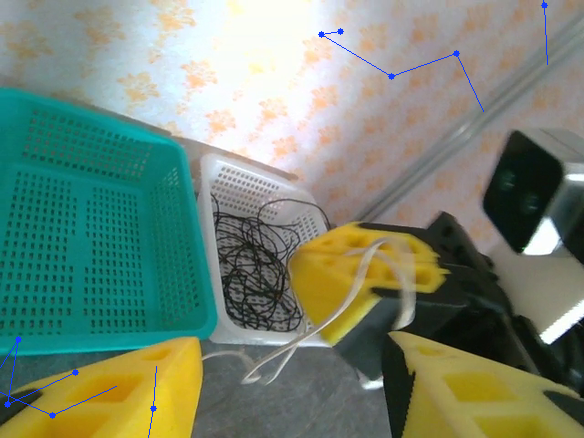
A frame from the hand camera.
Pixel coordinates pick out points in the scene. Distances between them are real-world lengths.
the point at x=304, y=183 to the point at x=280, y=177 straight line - 9.5cm
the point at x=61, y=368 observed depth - 39.5cm
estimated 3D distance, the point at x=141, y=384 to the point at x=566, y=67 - 88.5cm
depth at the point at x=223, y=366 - 51.5cm
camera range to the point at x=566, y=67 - 67.6cm
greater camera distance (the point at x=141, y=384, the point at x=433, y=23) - The point at x=433, y=23
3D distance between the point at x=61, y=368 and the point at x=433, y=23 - 72.0cm
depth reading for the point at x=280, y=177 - 74.0cm
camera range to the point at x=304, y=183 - 81.8cm
